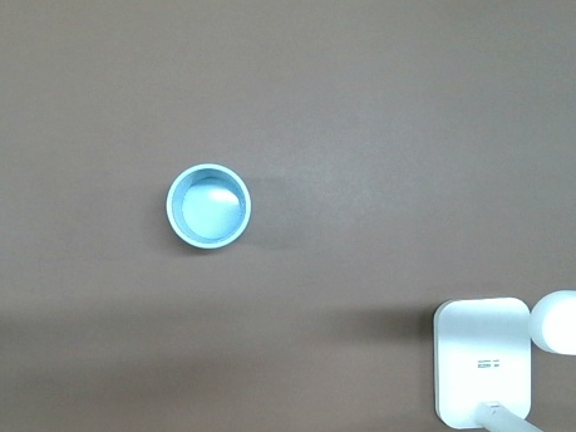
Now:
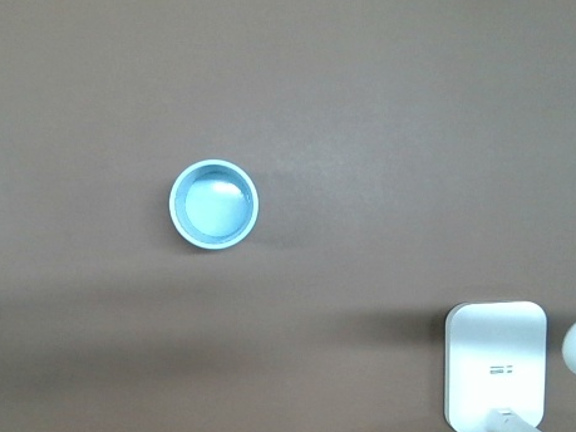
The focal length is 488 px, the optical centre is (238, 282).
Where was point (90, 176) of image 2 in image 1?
[92, 183]
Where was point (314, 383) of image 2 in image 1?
[308, 380]
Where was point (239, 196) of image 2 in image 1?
[233, 200]
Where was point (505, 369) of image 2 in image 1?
[492, 363]
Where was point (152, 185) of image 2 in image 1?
[150, 190]
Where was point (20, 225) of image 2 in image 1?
[25, 230]
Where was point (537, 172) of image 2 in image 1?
[517, 174]
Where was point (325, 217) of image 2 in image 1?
[316, 219]
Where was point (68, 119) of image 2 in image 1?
[70, 129]
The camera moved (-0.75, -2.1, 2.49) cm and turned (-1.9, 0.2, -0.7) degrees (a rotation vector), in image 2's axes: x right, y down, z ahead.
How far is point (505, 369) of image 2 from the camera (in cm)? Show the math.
In image 1: (492, 363)
Lens distortion: small
Corrected for the turn = (492, 363) rotated by (1.9, -0.2, 0.7) degrees = (488, 349)
Shift in y = 349 − 369 = -20 px
Pixels from centre = 349 − 282 = 67 px
Depth = (focal length × move down − pixels from centre × move ahead) / shift = (488 × (-2.1) − 67 × 2.49) / (-20) = (-1024.8 − 166.83) / (-20) = -1191.63 / (-20) = 59.6 cm
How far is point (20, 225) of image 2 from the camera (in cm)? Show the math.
In image 1: (25, 230)
Lens distortion: small
Corrected for the turn = (25, 230) rotated by (1.9, -0.2, 0.7) degrees = (23, 211)
Shift in y = 211 − 225 = -14 px
Pixels from centre = 211 − 282 = -71 px
Depth = (focal length × move down − pixels from centre × move ahead) / shift = (488 × (-2.1) − (-71) × 2.49) / (-14) = (-1024.8 − (-176.79)) / (-14) = -848.01 / (-14) = 60.6 cm
